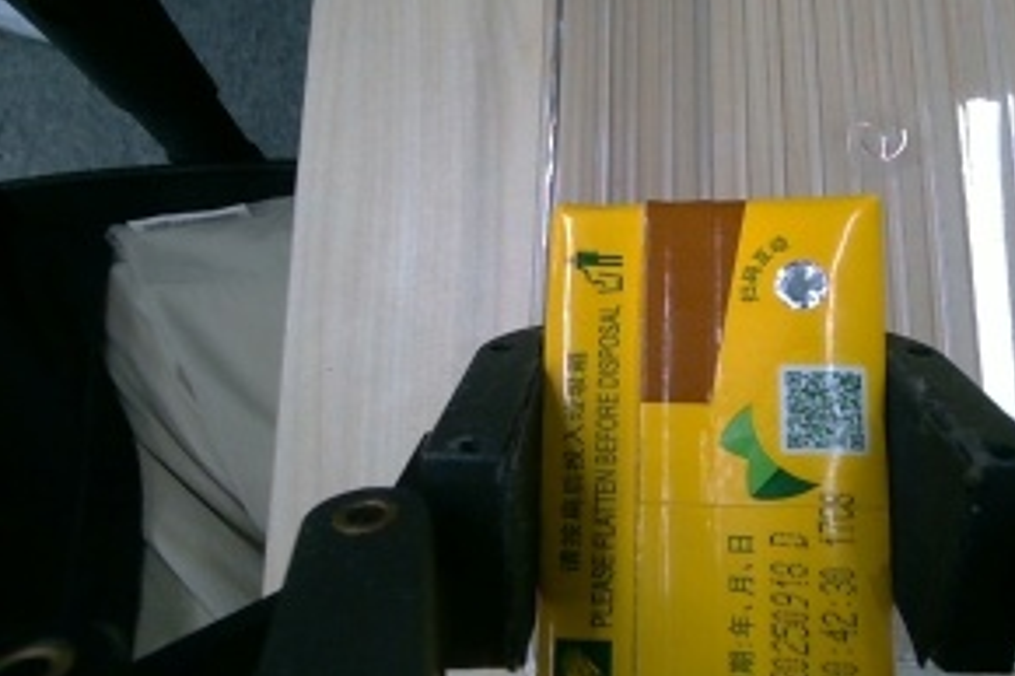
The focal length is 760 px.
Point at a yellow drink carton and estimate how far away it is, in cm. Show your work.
Location: (715, 604)
Edge pixels: (544, 472), (883, 472)
Span in the image = 883 - 544 = 339 px
Actual span ~ 3.3 cm
Depth = focal length * actual span / span in the image = 760 * 3.3 / 339 = 7.4 cm
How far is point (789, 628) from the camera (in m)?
0.068
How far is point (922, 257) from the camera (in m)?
0.203
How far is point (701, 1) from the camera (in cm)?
22.5
